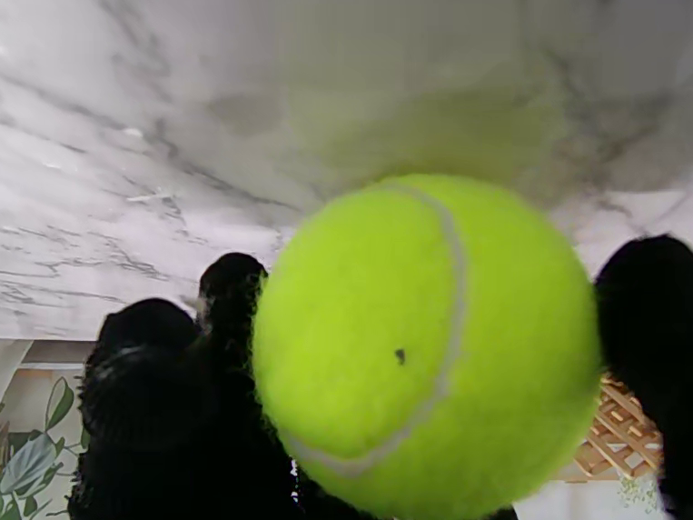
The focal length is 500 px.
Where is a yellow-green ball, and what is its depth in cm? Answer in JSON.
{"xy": [428, 345], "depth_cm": 6.9}
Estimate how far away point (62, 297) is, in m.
0.25
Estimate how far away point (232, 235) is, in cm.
13.7
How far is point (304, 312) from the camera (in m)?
0.08
